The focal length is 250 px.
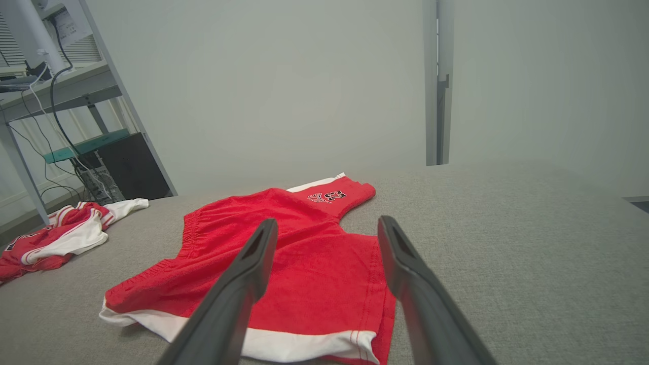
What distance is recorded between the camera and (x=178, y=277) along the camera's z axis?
0.830 feet

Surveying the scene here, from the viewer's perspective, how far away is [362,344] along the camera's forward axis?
17.5cm

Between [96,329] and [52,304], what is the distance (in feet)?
0.398

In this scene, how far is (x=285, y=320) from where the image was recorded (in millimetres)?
227

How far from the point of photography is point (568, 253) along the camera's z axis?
237 millimetres

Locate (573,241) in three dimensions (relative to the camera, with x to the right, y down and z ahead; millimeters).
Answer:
(258, 40, 249)

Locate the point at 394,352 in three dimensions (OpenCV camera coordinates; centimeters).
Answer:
(5.5, 11.7, 19.4)

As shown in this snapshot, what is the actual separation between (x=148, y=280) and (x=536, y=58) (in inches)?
35.53

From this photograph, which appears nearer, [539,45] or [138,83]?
[539,45]

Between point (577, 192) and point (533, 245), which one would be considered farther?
point (577, 192)

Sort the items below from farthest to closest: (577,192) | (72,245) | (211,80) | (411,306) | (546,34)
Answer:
(211,80), (546,34), (72,245), (577,192), (411,306)

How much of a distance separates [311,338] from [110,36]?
3.466 ft

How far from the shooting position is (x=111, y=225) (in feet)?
1.695

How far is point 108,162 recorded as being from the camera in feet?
4.421

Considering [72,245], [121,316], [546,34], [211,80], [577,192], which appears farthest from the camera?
[211,80]

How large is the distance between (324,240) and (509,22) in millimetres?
717

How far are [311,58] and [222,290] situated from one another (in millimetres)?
753

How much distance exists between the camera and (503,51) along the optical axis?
2.000 ft

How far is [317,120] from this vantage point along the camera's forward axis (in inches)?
30.35

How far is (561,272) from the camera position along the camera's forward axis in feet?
0.724

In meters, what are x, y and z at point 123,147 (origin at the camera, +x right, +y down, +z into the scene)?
(-1.214, -0.338, 1.495)

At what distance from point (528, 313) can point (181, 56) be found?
96.8cm

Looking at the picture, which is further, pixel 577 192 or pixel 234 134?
pixel 234 134
